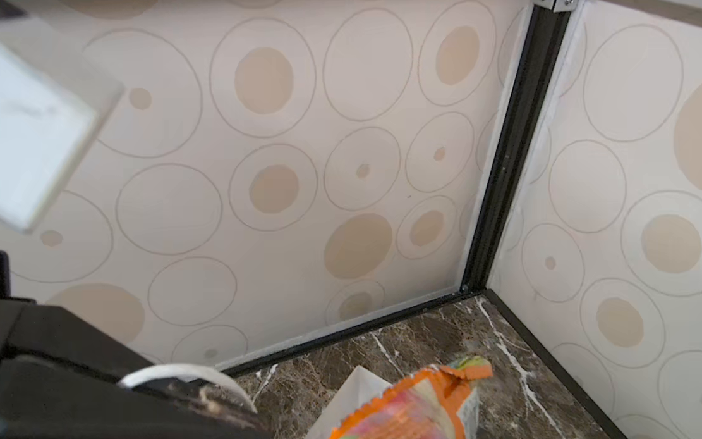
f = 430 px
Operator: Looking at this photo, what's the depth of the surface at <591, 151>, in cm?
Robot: Its depth is about 51 centimetres.
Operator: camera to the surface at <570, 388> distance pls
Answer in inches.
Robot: I'd say 21 inches.
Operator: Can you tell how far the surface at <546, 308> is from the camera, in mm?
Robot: Estimated at 604 millimetres.
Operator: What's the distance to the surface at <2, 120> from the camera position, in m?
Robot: 0.07 metres, roughly.
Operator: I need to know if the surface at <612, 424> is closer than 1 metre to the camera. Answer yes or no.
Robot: yes
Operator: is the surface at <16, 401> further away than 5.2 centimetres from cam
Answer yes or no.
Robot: yes
